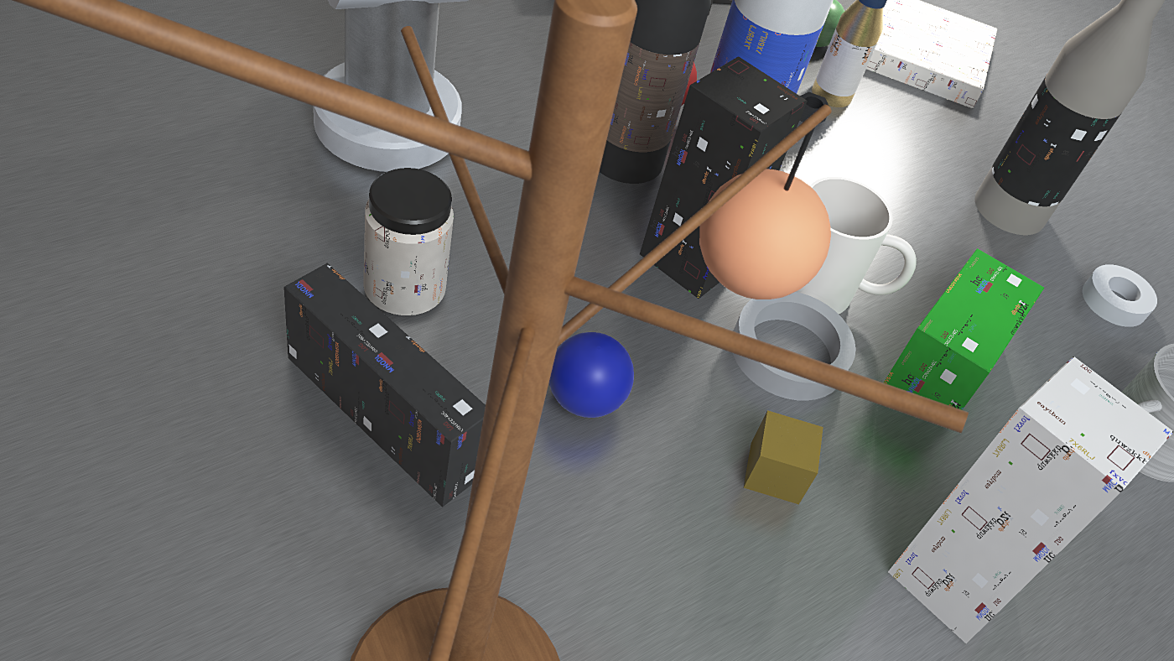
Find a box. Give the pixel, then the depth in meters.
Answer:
[933, 50], 1.243 meters

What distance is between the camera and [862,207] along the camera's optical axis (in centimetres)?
95.6

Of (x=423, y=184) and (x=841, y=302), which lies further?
(x=841, y=302)

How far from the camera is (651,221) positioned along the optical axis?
94.7 cm

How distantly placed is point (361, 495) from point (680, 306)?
0.33 metres

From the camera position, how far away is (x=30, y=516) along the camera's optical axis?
719 millimetres

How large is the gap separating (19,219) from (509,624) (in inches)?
20.93

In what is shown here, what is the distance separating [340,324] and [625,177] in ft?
1.23

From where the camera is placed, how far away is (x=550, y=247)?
36.7 cm

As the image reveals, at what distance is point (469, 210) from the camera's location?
3.217ft

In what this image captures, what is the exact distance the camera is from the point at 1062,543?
672 mm

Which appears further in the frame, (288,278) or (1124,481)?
(288,278)

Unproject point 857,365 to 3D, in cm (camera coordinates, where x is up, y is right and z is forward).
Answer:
(-3.0, 23.6, 93.9)

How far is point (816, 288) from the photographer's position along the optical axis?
0.94 metres

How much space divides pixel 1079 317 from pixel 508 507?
0.74 m

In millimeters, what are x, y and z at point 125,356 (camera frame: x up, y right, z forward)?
(-20, -350, 814)

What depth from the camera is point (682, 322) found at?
374 millimetres

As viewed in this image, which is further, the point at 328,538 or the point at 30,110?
the point at 30,110
